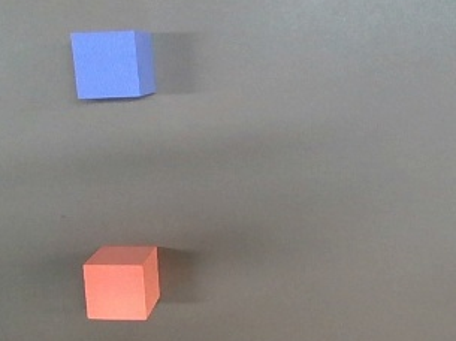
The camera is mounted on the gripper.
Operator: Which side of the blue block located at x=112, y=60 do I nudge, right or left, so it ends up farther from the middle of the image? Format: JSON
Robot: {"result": "right"}
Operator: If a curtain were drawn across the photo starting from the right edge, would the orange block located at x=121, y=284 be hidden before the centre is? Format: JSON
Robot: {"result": "no"}
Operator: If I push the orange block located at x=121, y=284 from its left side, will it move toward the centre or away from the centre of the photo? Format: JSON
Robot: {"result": "toward the centre"}
